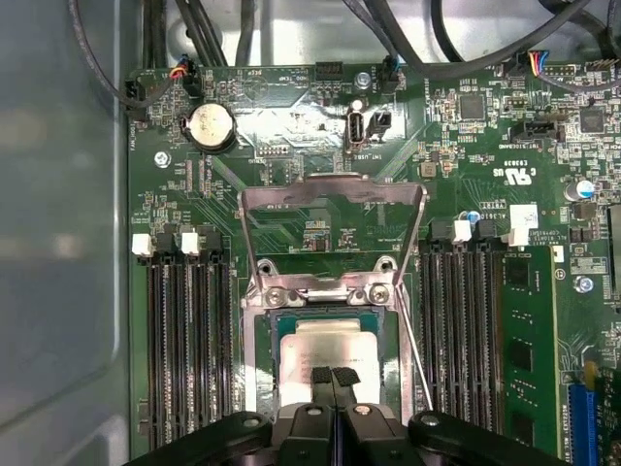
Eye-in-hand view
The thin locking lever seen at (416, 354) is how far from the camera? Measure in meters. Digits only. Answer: 0.174
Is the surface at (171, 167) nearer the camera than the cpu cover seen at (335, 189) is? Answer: no
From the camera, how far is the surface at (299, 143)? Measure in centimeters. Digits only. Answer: 18.0
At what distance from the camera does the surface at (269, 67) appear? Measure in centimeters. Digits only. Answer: 18.2
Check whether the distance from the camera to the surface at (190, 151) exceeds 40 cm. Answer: no
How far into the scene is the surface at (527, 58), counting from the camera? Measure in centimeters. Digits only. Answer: 16.9
